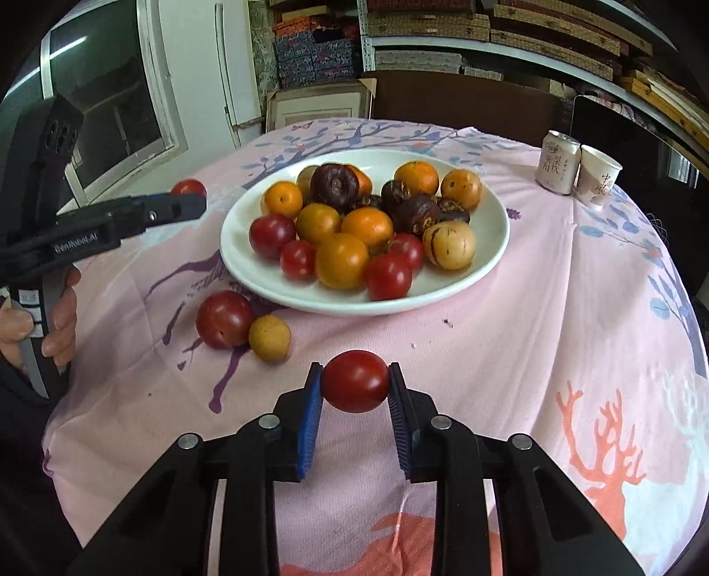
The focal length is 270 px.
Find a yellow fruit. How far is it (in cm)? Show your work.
Location: (269, 337)
Opposite edges: (248, 336), (291, 341)
Span in the image = √((291 - 248)² + (341 - 336)²) = 43 px
Actual span ≈ 2.6 cm
Distance = focal length × actual span / span in the image = 270 × 2.6 / 43 = 16.3 cm
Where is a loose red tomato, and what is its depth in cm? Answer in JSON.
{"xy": [223, 319], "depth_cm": 15.7}
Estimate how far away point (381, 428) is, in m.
0.13
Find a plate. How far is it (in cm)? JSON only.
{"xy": [487, 208], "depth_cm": 22.2}
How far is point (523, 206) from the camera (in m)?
0.28
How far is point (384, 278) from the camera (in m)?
0.16
